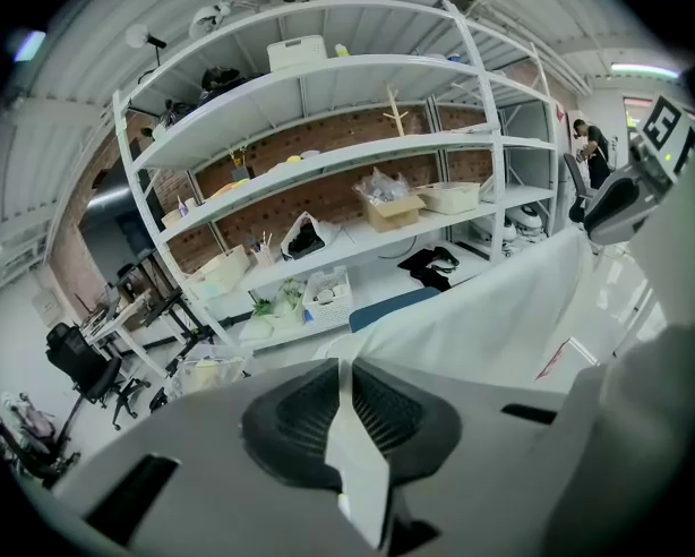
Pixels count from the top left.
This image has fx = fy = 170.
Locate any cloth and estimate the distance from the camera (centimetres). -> column 428, row 266, 119 centimeters
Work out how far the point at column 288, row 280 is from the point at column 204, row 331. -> 110 centimeters.
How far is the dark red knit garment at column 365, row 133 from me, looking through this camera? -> Not in this picture.
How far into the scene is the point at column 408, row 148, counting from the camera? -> 68 centimeters.
